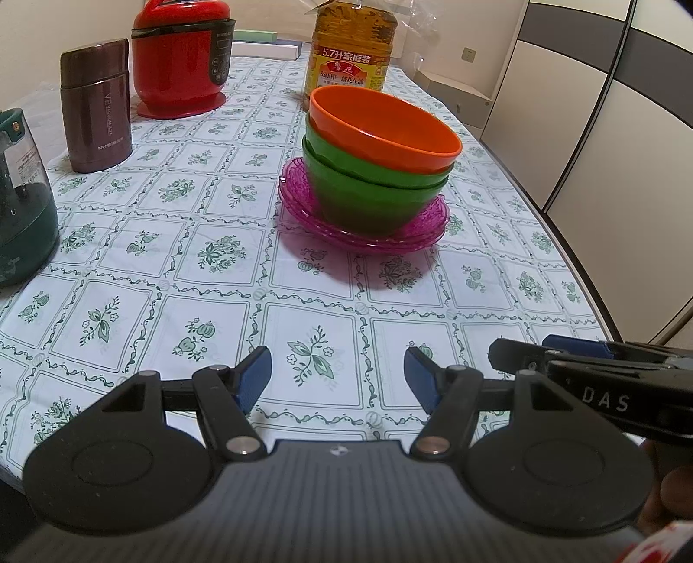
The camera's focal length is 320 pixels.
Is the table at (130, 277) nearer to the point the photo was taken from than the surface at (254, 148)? Yes.
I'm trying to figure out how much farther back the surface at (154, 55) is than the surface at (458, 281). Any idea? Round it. 4 inches.
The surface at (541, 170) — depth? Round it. 55 inches.
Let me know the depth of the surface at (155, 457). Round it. 2 inches.
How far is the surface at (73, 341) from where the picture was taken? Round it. 7 inches.
